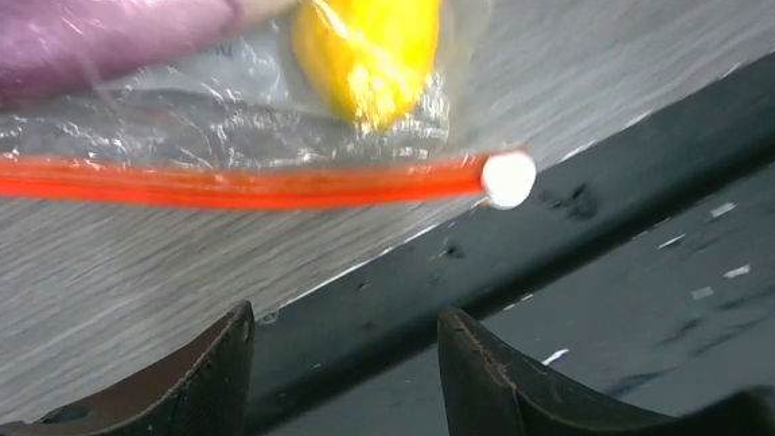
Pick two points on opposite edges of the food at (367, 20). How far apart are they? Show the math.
Physical size ≈ 4.3 cm
Edge pixels: (300, 8), (437, 34)
Apparent size = √((437 - 300)² + (34 - 8)²) = 139 px
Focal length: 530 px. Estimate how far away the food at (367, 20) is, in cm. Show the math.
Depth = focal length × physical size / apparent size = 530 × 4.3 / 139 = 16.4 cm
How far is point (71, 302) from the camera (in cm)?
19.3
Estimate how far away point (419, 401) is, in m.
0.215
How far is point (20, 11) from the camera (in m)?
0.141
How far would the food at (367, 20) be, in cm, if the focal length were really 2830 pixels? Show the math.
Depth = focal length × physical size / apparent size = 2830 × 4.3 / 139 = 87.5 cm
